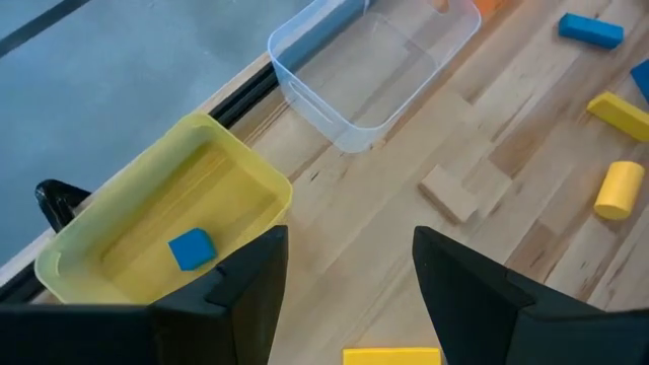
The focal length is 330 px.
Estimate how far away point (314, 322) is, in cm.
31.6
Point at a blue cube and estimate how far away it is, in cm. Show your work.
Position in the image: (193, 247)
Edge pixels: (184, 233), (201, 264)
Size in pixels = √((201 - 184)² + (264 - 233)²) = 35 px
Real size ≈ 3.3 cm
Distance from the camera = focal length · real size / size in pixels = 330 · 3.3 / 35 = 31.1 cm
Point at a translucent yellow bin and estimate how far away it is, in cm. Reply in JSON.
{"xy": [199, 183], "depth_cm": 34.5}
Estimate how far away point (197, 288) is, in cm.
6.4
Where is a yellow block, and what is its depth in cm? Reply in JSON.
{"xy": [627, 118], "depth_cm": 38.6}
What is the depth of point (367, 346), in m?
0.31
